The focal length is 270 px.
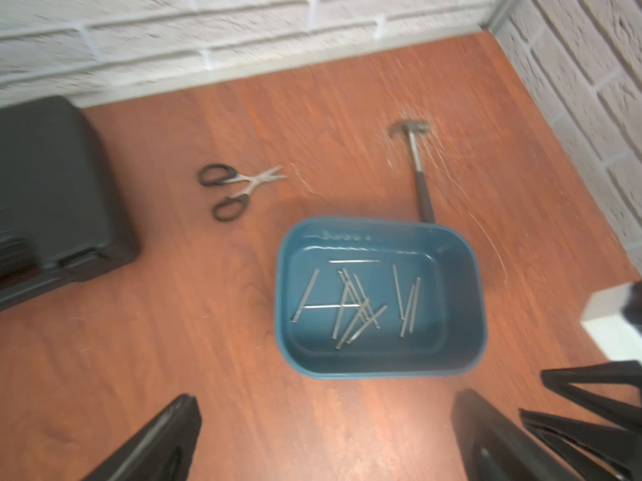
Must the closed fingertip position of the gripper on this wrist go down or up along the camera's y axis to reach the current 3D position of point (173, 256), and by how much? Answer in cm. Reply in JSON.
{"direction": "up", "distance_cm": 3.2}

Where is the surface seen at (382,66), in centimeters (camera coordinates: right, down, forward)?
(11.0, -28.9, 47.6)

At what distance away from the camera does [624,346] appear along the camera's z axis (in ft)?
0.482

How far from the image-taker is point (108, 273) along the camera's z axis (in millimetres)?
327

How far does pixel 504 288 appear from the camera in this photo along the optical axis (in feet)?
1.253

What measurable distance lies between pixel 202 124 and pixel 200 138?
2.3 centimetres

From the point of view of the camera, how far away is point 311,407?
0.316m

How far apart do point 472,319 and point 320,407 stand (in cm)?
20.7

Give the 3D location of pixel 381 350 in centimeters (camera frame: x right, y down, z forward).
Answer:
(7.7, 13.1, 33.8)

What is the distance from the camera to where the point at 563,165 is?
0.463m

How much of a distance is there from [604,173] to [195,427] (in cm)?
69.7

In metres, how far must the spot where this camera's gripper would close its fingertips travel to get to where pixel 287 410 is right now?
0.259

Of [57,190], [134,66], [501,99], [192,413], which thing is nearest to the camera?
[192,413]

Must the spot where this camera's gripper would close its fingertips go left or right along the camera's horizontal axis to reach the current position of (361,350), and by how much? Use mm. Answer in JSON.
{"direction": "right", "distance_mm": 47}

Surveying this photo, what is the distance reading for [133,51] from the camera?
372 mm

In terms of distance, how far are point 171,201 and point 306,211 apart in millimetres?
175

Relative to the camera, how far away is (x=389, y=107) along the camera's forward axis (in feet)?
1.479

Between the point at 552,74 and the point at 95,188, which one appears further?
the point at 552,74

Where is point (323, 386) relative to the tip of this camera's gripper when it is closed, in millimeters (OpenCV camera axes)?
(0, 114, 229)

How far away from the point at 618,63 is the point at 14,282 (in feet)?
2.895

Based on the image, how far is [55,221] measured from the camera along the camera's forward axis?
0.280 m

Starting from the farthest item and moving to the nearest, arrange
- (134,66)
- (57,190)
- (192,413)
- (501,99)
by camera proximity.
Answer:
(501,99), (134,66), (57,190), (192,413)

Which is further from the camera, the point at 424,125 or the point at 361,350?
the point at 424,125

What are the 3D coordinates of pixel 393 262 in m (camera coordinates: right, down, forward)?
(0.100, 0.029, 0.369)

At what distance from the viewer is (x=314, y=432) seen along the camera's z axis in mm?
310

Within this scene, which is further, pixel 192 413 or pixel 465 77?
pixel 465 77

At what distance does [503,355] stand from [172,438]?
16.35 inches
